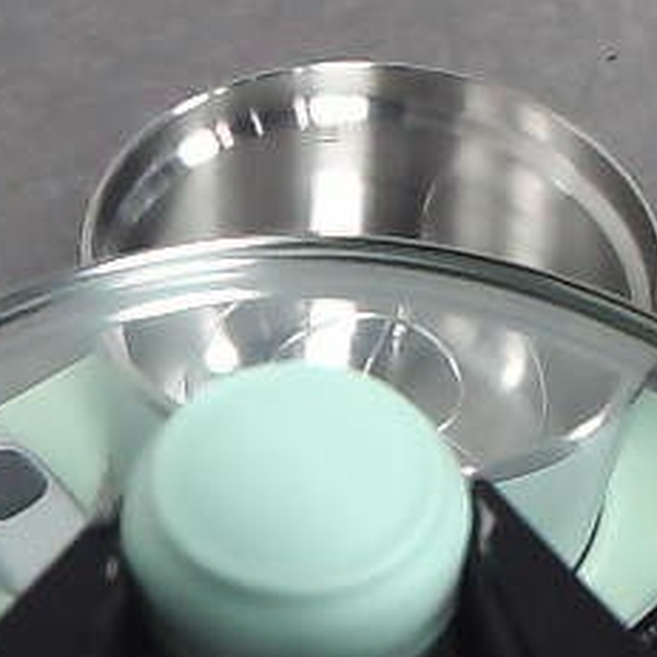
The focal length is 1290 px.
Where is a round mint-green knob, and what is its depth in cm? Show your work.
Position in the image: (294, 521)
Edges: (123, 493), (459, 568)
Apparent span = sqrt((459 - 123)^2 + (568 - 493)^2) = 344 px
True span ≈ 2.8 cm
Depth = focal length * true span / apparent span = 1290 * 2.8 / 344 = 10.5 cm
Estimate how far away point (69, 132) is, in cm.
59.3
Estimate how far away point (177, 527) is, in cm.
10.3
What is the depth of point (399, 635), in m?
0.100
